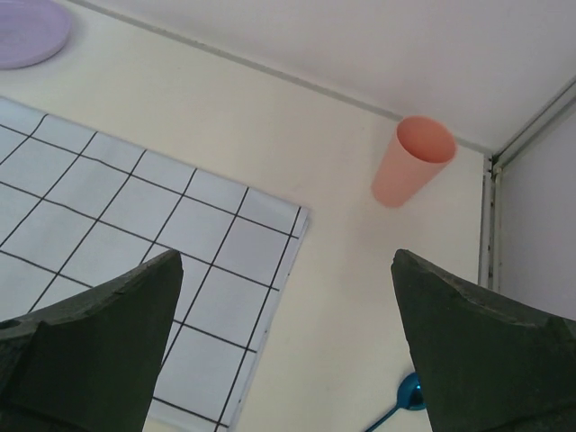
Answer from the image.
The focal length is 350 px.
Find the depth of the cup at pixel (412, 163).
=> About 0.452 m.
Please compare the spot at pixel (303, 328) and the spot at pixel (268, 130) and say which is nearer to the camera.
=> The spot at pixel (303, 328).
Find the depth of the spot at pixel (335, 176).
=> About 0.572 m.
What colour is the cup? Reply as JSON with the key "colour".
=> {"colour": "pink"}
In this photo, does the blue spoon at pixel (412, 393) lie less than 0.2 m from the point the shot was taken from? True or false?
=> False.
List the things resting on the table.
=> Gridded cloth, cup, spoon, round plate-like item
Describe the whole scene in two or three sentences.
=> A pale tabletop is seen from above, with a white cloth marked by dark grid lines spread over its left side. A cup stands near the far right corner, a spoon lies partly hidden at the lower right, and part of a round plate-like item shows at the top left. Two dark gripper fingers reach in from the lower edges, and plain light walls rise behind and to the right.
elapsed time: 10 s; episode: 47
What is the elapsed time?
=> 10 s
